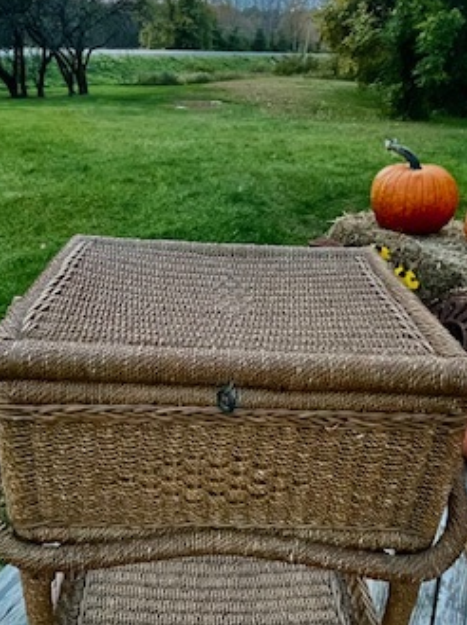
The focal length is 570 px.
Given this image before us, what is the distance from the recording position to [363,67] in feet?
32.5

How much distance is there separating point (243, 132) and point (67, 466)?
7.46 metres

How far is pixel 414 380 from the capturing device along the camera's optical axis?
0.56 meters

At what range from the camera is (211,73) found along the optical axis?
53.4 feet

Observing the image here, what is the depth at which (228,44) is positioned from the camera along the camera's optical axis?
20.3 m

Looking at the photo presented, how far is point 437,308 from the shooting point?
2258mm

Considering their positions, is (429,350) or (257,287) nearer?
(429,350)

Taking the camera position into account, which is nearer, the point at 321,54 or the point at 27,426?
the point at 27,426

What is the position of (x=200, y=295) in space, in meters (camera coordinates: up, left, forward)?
(0.02, 0.04, 0.74)

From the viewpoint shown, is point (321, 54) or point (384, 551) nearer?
point (384, 551)

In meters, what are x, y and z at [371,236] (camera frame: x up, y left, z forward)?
(0.36, -0.64, 2.67)

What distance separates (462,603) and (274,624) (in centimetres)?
57

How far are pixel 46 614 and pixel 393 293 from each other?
611 mm

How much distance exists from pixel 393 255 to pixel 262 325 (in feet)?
6.37

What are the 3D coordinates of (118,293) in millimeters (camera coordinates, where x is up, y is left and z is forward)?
(26, 143, 706)

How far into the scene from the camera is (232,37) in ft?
67.0

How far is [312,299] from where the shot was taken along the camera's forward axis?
75 centimetres

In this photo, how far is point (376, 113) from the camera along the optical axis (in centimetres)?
981

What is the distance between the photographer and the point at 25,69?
40.5ft

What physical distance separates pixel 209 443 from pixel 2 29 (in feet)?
43.4

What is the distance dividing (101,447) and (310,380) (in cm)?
22

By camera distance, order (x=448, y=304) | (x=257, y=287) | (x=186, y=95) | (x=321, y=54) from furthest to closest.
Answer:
(x=321, y=54), (x=186, y=95), (x=448, y=304), (x=257, y=287)

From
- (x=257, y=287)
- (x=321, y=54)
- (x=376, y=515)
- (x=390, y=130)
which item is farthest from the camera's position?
(x=321, y=54)
